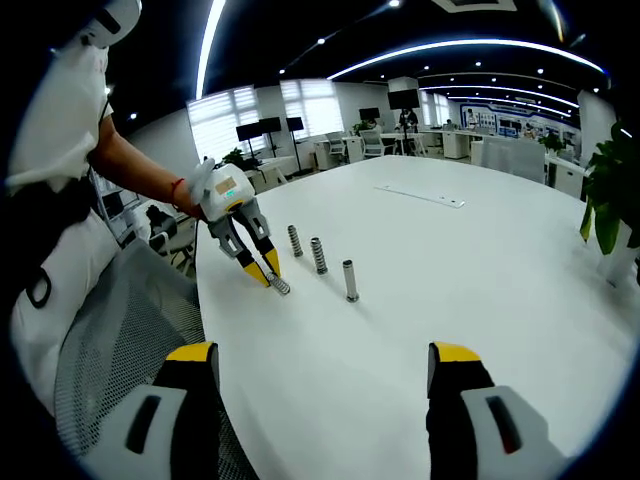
[request] Give me the direct distance from the surface at (x=271, y=130) to the surface at (x=347, y=121). Give it in metres.
[reply] 2.32
[request] Estimate the distance from the camera to the surface at (x=395, y=286). Give it in metres.
[reply] 0.28
[request] How far would I have to move to get from the surface at (x=206, y=173) to the surface at (x=356, y=97) in a straight line, in metres?
[reply] 6.51
[request] Depth estimate for the surface at (x=206, y=173), please. Give it in metres.
[reply] 0.22
